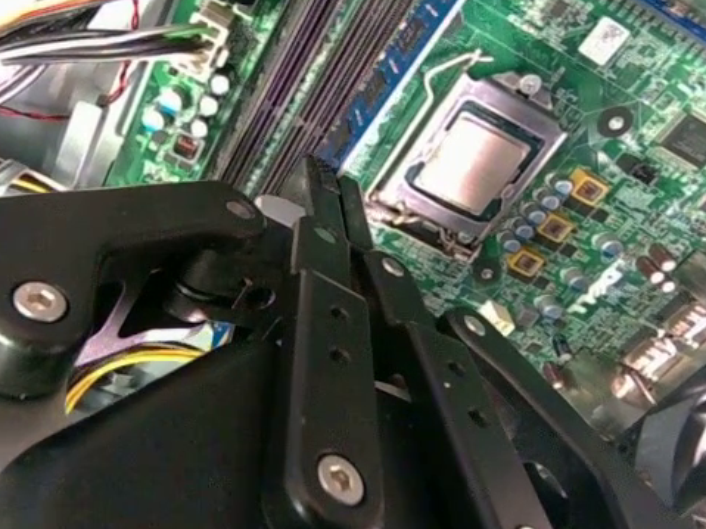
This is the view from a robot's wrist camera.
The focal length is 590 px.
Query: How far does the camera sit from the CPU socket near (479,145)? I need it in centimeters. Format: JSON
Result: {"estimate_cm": 20.9}
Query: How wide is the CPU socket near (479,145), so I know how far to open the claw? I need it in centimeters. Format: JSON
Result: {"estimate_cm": 6.4}
